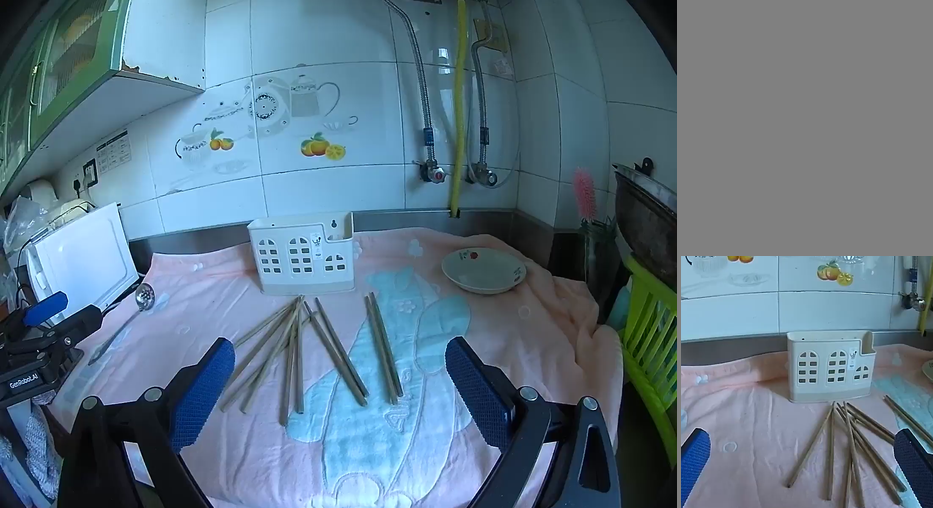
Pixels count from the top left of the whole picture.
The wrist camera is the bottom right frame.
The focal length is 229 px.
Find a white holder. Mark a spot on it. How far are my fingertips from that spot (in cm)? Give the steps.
Where the fingertips would meet: at (801, 426), depth ≈ 13.1 cm
White holder: at (829, 368), depth ≈ 47.1 cm
Forward = object depth − fingertip depth = 47.1 − 13.1 = 34.0 cm
Right of the fingertips ≈ 5.8 cm
Down from the fingertips ≈ -3.1 cm
Straight-line distance = √(forward² + right² + down²) = √(34.0² + 5.8² + (-3.1)²) = 34.6 cm
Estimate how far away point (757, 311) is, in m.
0.557
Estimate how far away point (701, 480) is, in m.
0.286
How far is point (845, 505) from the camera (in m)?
0.258
